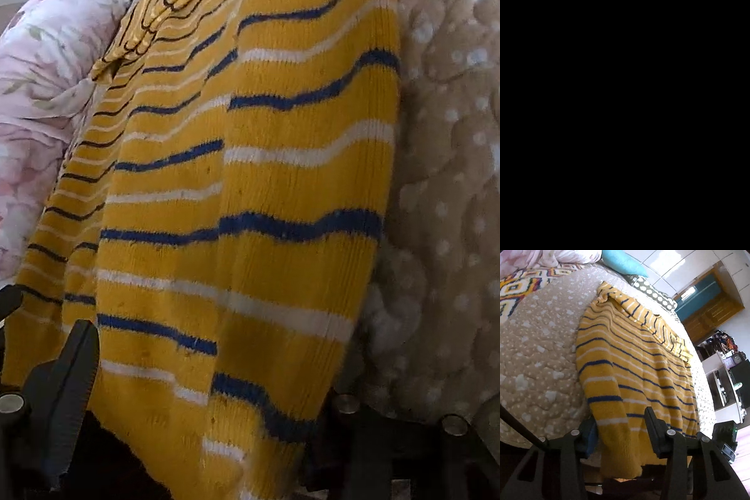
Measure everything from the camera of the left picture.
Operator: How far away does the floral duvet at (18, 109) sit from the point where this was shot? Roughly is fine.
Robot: 0.58 m
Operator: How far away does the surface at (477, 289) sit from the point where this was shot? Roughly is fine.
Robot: 0.07 m
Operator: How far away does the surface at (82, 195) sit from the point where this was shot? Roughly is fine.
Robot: 0.31 m
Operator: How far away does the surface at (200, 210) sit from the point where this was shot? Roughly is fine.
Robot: 0.15 m
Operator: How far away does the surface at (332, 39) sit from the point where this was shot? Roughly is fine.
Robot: 0.11 m
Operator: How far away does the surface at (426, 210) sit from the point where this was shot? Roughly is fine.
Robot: 0.09 m
